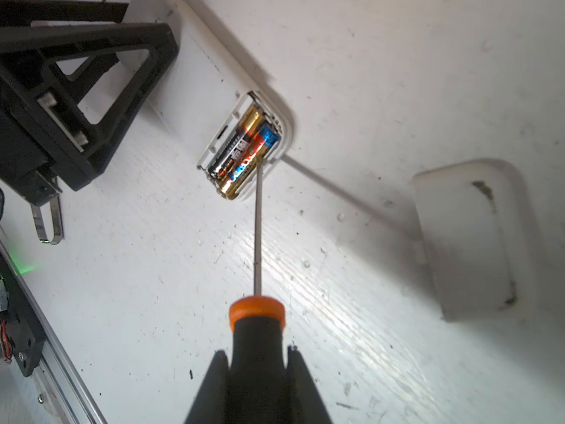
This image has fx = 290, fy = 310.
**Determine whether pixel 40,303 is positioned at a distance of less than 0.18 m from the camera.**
No.

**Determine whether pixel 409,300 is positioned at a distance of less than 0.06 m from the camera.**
No.

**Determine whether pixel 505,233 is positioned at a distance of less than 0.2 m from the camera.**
Yes.

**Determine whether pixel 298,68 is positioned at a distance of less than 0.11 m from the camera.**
No.

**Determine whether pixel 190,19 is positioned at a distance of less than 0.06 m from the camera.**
No.

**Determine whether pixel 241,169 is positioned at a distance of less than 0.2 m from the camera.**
Yes.

